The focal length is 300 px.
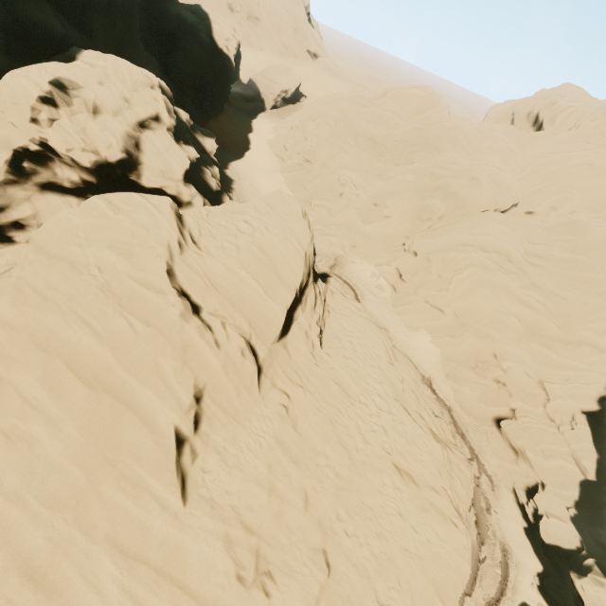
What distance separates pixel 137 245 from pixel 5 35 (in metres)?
27.6

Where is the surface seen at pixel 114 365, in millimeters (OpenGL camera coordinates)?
(-6049, -1986, -9703)

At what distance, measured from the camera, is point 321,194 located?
39375 mm

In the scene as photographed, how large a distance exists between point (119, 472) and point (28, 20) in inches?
1380

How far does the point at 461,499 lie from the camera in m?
15.3

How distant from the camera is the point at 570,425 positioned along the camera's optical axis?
20469mm

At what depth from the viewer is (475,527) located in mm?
19938

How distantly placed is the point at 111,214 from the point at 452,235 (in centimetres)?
2722

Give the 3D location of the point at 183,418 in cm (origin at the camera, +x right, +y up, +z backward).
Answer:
(-386, -371, -977)

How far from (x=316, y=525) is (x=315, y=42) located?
97.8m

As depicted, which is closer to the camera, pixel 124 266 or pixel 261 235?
pixel 124 266

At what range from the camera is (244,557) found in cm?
853

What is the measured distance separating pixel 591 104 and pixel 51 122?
55569mm

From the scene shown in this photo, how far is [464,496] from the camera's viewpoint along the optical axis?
51.2ft

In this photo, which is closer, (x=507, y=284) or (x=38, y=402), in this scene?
(x=38, y=402)

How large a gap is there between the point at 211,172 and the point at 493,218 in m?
28.9

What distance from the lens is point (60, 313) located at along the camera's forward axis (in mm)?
9938

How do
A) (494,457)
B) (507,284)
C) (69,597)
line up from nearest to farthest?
(69,597)
(494,457)
(507,284)

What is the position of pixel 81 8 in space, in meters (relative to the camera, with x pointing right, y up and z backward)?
(-20.19, 26.85, -27.67)

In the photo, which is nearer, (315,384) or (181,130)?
(315,384)

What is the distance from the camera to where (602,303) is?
2400 centimetres

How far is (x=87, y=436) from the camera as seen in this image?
9477 mm

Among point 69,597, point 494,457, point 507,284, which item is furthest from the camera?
point 507,284
